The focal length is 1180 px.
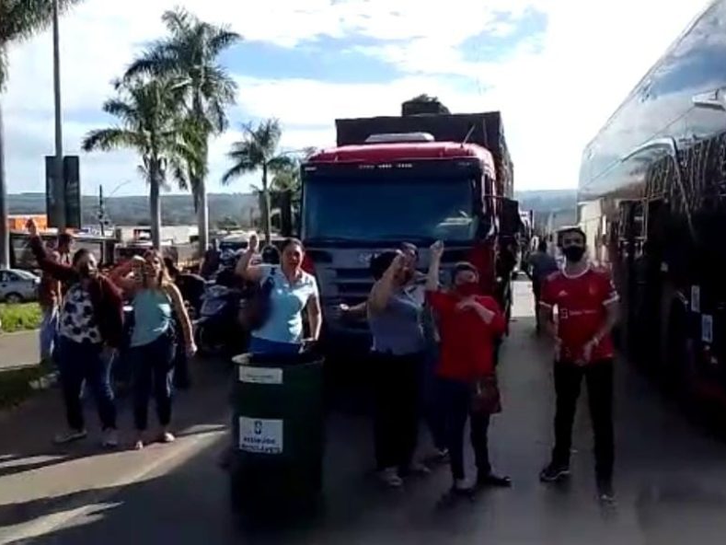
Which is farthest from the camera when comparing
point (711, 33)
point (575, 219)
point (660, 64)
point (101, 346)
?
point (575, 219)

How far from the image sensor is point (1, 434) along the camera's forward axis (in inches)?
434

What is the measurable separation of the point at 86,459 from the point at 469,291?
3.59 meters

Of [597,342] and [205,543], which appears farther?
[597,342]

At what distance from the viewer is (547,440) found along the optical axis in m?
10.6

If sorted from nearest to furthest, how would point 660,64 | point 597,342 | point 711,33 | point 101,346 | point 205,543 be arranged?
point 205,543
point 597,342
point 101,346
point 711,33
point 660,64

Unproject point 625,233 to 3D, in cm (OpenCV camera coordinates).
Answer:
(386, -58, 1744)

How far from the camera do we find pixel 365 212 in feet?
44.6

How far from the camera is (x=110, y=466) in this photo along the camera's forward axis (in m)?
9.50

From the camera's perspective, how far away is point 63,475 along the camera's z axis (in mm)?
9176

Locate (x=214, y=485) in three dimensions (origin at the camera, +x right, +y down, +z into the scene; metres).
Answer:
(-1.10, 1.58, 8.78)

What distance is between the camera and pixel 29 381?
13.9 meters

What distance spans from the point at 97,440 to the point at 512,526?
4.55 m

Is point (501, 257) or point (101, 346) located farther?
point (501, 257)

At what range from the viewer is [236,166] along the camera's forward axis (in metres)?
65.7

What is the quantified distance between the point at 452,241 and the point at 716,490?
540 centimetres

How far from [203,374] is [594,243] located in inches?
346

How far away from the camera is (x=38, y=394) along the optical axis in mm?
13575

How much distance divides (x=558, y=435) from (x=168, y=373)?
11.3ft

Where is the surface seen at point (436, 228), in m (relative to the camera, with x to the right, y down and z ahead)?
(0.83, -0.50, 13.43)

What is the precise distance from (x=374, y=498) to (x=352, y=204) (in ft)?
19.3

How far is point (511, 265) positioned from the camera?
1853cm

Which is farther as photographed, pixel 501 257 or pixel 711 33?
pixel 501 257
